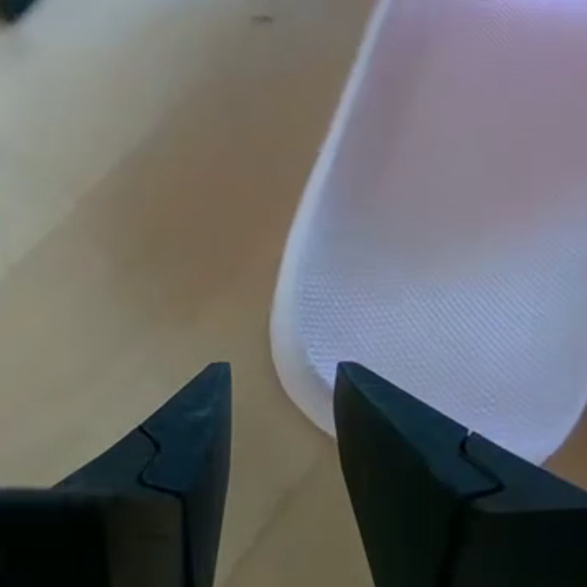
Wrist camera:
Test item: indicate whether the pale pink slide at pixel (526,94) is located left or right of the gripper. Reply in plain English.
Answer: Should be right.
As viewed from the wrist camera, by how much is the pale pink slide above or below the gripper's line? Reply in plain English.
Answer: Offset is 0.058 meters up.
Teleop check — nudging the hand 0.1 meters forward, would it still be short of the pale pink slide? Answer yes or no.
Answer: no
